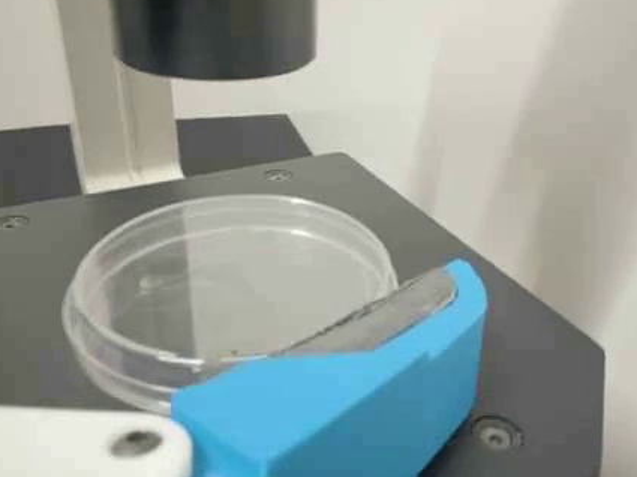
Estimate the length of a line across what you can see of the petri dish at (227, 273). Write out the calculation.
True size ≈ 8.4 cm
Edges: (75, 354), (345, 214)
Apparent size = √((345 - 75)² + (354 - 214)²) = 304 px
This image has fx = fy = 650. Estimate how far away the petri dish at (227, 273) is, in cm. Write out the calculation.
Depth = focal length × true size / apparent size = 650 × 8.4 / 304 = 18.0 cm
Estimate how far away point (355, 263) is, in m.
0.197
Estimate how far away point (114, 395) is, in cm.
15.9
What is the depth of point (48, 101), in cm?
80.7
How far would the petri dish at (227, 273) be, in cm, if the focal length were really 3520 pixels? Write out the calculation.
Depth = focal length × true size / apparent size = 3520 × 8.4 / 304 = 97.3 cm
